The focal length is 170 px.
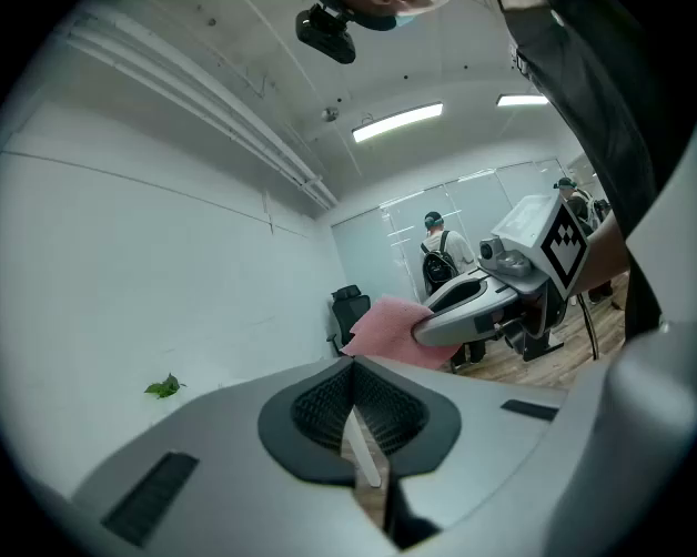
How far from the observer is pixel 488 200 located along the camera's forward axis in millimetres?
2326

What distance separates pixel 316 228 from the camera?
3250 millimetres

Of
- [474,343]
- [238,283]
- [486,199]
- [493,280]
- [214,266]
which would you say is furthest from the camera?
[486,199]

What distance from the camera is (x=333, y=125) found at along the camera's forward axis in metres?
2.182

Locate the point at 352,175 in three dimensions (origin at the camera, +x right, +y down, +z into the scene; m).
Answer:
(0.075, -2.042, 3.031)

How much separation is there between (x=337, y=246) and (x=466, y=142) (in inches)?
132.18

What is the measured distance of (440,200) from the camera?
2595mm

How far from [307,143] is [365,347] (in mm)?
3374

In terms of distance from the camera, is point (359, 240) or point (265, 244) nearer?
point (265, 244)

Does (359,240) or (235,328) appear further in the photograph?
(359,240)

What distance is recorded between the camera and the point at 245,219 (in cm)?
155.3

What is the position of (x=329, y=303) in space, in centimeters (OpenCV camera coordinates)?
(-32.3, 41.7, 276.8)

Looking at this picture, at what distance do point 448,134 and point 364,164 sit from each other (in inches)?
72.95

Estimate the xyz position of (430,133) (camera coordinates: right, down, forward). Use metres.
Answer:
(1.614, -2.882, 2.518)

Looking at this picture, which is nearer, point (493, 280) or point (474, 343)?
point (493, 280)

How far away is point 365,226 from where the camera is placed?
3029 mm

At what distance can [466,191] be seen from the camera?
2.442 meters

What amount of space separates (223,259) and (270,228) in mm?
837

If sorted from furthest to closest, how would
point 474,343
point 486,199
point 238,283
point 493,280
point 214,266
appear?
point 486,199 → point 474,343 → point 238,283 → point 214,266 → point 493,280

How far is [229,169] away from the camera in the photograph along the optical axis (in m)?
1.438

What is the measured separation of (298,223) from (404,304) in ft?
8.932

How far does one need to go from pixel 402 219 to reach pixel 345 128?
184.6 centimetres

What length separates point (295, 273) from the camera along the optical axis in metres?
2.148
